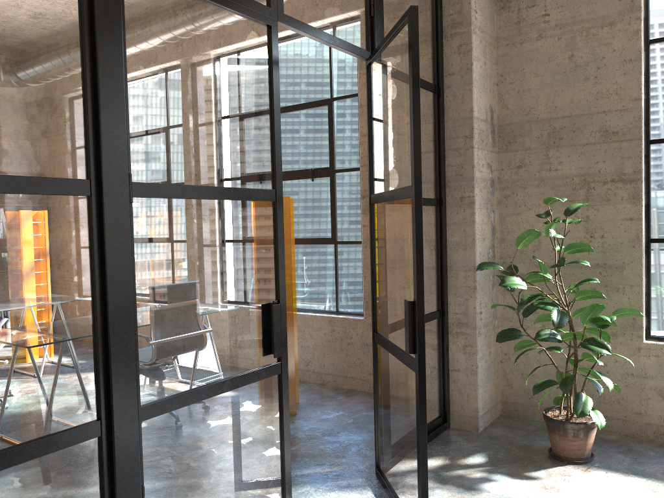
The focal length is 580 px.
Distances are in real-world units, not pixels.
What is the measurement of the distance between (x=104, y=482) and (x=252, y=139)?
4.54ft

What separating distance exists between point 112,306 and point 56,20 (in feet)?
2.87

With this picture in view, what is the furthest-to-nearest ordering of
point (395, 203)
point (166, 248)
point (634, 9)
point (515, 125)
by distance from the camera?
1. point (515, 125)
2. point (634, 9)
3. point (395, 203)
4. point (166, 248)

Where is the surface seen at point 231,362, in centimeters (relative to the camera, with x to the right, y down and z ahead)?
(-40, 45, 229)

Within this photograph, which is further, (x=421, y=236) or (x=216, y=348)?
(x=421, y=236)

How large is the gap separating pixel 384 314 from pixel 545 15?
2434 mm

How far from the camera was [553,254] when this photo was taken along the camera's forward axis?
3.94m

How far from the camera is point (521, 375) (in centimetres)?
411

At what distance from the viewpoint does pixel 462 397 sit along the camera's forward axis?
3.91 metres

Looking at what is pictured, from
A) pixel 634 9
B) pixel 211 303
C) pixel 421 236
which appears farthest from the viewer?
pixel 634 9

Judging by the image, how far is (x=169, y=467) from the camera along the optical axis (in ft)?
6.71

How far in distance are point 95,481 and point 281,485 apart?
960 millimetres

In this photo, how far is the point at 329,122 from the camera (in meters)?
5.04

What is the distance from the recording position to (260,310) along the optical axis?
244 cm

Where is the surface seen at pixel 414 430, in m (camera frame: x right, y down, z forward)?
(0.37, 0.80, 2.54)

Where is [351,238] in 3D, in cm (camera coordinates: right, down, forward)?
(17, -9, 498)

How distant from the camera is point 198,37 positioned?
215 centimetres

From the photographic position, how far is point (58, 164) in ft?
5.60

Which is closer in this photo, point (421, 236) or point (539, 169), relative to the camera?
point (421, 236)

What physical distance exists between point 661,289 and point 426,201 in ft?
5.19

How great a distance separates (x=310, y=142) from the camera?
5179mm

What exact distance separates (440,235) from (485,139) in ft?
2.42

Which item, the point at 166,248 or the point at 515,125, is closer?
the point at 166,248
